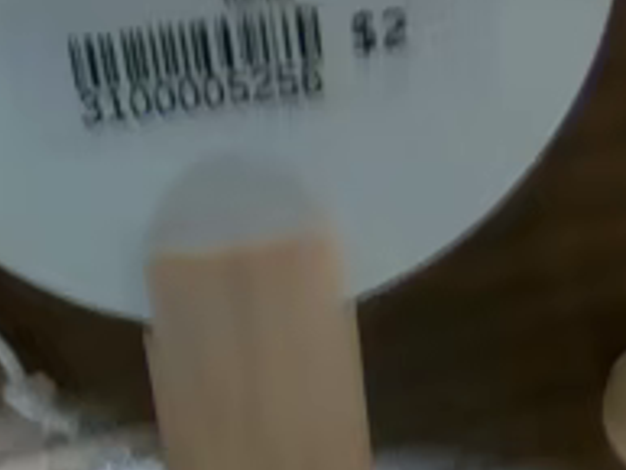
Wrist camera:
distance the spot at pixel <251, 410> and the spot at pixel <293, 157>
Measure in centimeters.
1.8 cm
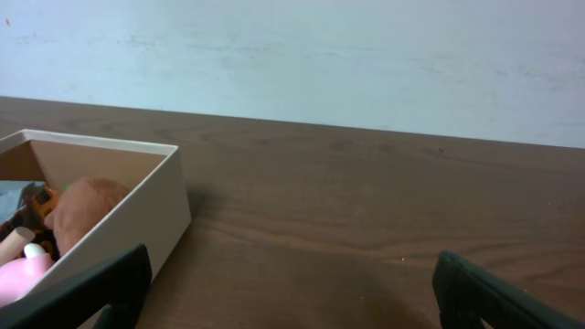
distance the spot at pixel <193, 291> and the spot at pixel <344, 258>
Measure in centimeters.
15.2 cm
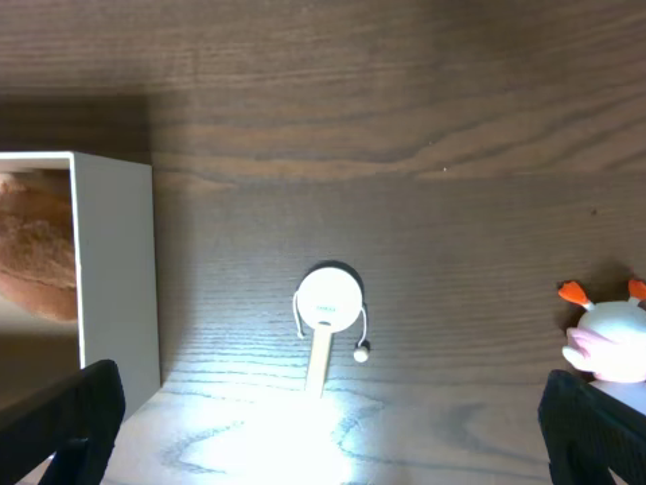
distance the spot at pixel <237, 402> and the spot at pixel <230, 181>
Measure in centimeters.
18.2 cm
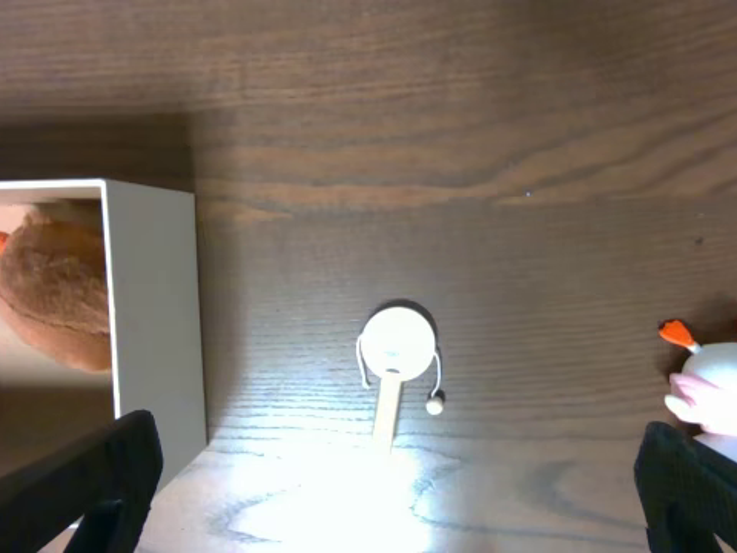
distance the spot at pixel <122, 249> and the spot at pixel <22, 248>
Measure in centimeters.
6.4 cm
